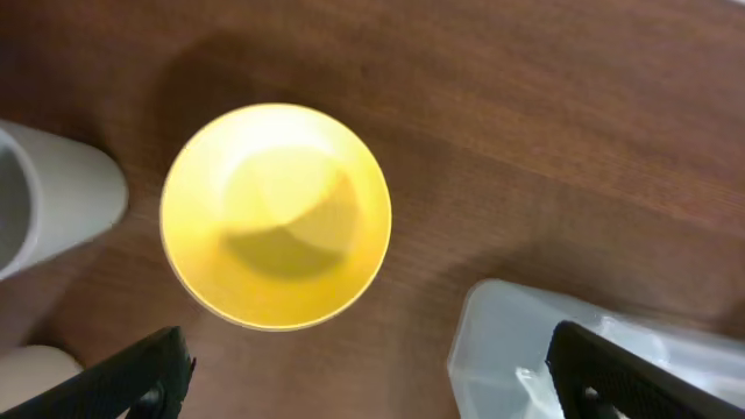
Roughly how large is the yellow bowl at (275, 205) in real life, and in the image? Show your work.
True span ≈ 12.1 cm
Edges: (161, 217), (390, 217)
Apparent span = 390 - 161 = 229 px
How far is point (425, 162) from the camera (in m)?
0.252
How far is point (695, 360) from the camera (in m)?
0.274
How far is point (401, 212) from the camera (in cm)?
25.4
